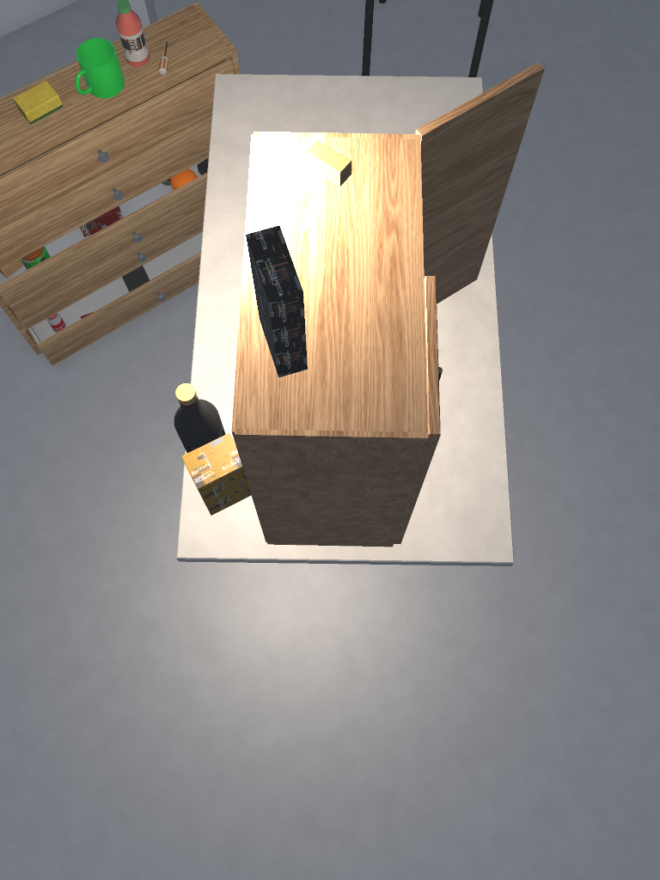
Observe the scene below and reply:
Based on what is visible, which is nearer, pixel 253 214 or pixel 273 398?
pixel 273 398

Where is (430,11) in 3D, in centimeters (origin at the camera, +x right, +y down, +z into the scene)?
(37.9, -162.1, 308.3)

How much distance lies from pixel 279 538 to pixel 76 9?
2.601 meters

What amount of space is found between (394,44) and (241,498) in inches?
88.10

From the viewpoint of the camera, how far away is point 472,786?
2.139 metres

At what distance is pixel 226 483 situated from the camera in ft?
4.524

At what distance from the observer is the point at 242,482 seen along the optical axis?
1.417 m

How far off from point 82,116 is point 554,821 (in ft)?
6.980

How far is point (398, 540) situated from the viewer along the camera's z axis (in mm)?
1447

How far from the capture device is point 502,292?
265.8cm

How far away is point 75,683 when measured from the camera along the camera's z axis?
87.72 inches

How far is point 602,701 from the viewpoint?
2.214 meters

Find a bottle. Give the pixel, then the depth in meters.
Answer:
(196, 419), 1.308 meters

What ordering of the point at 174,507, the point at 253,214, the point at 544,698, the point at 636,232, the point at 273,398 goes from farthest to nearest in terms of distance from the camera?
the point at 636,232
the point at 174,507
the point at 544,698
the point at 253,214
the point at 273,398

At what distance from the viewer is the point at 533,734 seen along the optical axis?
7.168 feet

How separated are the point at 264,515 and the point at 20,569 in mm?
1340

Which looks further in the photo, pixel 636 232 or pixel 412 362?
pixel 636 232

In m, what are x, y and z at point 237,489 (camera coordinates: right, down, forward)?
(-0.163, 0.087, 1.435)
